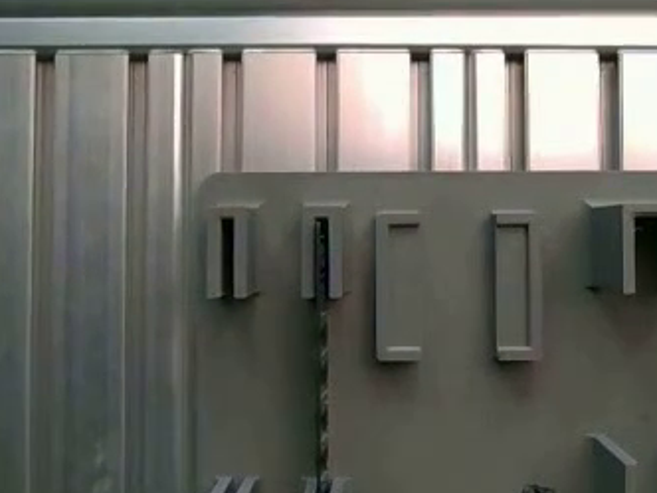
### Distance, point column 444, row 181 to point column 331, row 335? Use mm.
~78 mm

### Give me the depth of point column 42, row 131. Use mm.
~334 mm

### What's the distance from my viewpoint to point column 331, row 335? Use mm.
~322 mm

